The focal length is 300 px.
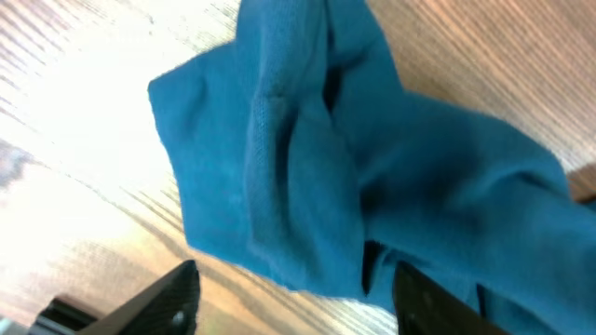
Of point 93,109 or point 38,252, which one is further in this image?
point 38,252

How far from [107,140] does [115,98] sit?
32mm

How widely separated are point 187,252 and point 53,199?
0.353ft

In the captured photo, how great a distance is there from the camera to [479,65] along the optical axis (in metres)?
0.18

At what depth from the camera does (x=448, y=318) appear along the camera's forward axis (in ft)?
0.20

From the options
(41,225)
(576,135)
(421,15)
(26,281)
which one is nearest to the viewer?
(421,15)

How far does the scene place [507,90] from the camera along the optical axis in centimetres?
18.5

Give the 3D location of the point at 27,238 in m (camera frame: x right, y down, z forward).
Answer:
(-0.220, 0.057, 0.243)

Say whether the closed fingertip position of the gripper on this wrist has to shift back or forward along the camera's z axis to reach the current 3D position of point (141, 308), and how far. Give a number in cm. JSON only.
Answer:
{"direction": "back", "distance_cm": 3.2}

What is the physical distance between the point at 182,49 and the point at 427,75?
0.15 metres

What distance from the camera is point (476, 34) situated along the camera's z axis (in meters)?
0.17

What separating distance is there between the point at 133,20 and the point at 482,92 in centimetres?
21.5

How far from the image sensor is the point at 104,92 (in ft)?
0.63

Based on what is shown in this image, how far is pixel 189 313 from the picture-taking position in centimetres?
8.7

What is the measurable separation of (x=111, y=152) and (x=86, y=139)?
1.8 centimetres

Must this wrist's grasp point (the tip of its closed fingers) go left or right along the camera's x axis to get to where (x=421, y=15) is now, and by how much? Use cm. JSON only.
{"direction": "right", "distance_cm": 7.0}

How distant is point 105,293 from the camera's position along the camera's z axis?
265 millimetres

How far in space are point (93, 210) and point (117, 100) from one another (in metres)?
0.09

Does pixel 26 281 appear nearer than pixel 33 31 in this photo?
No

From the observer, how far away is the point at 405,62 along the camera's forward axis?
180mm

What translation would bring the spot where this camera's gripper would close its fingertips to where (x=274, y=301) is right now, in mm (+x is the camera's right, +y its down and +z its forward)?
(-20, 81, 165)

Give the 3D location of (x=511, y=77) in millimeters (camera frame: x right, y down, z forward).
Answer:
(129, -55, 181)

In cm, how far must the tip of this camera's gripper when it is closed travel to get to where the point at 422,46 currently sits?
15.2

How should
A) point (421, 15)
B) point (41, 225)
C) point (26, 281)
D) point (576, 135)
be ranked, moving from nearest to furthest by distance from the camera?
point (421, 15) < point (576, 135) < point (41, 225) < point (26, 281)

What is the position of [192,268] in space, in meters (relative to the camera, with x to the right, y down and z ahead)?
(-0.031, 0.030, 0.089)

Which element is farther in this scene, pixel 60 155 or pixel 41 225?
pixel 41 225

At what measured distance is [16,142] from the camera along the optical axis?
8.22 inches
